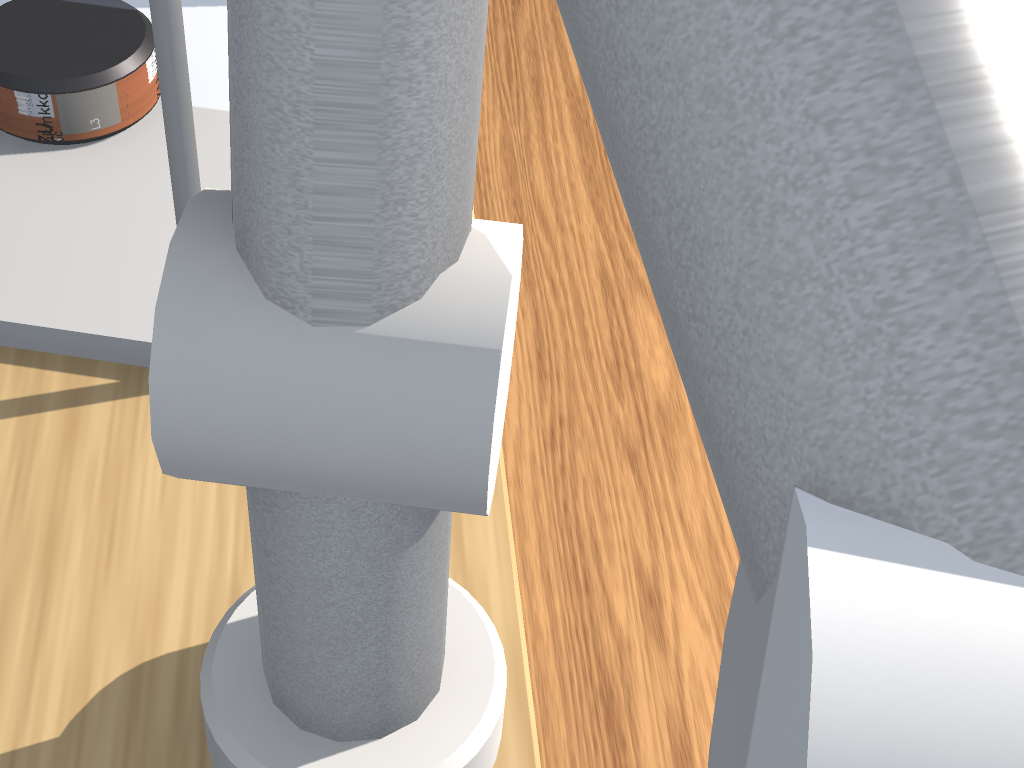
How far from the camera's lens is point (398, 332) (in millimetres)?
336

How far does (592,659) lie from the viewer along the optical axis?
1.330 m

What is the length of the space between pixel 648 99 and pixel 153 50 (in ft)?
1.833

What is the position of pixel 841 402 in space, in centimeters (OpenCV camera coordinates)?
(3.5, 0.2, 15.8)

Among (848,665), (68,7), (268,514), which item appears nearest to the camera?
(848,665)

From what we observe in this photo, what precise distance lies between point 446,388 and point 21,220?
1.218 feet

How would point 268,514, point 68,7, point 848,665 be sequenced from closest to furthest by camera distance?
point 848,665, point 268,514, point 68,7

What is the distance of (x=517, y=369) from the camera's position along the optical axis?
158.9 centimetres

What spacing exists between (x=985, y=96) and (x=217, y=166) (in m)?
0.555

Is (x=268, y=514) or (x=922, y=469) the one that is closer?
(x=922, y=469)

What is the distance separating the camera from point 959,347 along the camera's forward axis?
0.154 m

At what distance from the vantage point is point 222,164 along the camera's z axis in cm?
68.0

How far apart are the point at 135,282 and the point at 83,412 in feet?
0.212

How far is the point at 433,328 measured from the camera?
33.6 cm

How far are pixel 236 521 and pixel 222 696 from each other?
0.105m

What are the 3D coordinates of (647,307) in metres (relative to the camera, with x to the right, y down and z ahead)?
(0.152, -0.086, 1.673)

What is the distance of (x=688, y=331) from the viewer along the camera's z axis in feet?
0.575

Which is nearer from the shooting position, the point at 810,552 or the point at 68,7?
the point at 810,552

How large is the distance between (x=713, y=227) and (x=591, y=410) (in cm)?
138.6

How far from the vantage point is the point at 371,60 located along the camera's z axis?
0.991ft

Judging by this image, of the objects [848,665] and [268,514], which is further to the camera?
[268,514]

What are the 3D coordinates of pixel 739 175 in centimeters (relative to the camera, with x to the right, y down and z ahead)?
(2.5, -2.3, 16.5)

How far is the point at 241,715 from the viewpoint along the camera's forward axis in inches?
17.78
